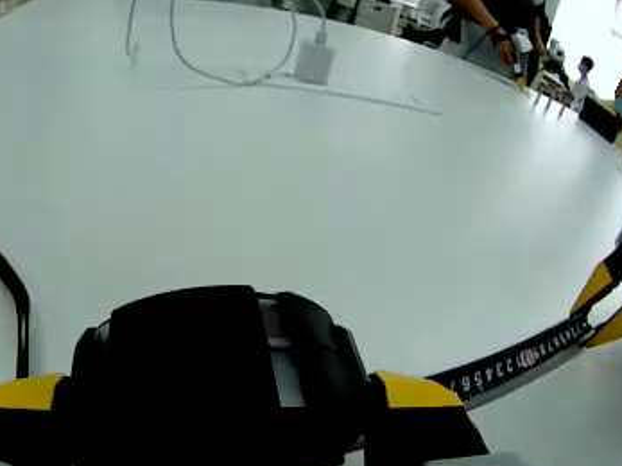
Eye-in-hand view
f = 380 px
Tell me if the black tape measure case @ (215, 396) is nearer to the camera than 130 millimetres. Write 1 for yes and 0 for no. 1
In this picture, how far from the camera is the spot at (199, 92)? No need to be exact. 382 millimetres
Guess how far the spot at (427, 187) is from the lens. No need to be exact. 357 millimetres
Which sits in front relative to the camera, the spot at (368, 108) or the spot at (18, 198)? the spot at (18, 198)
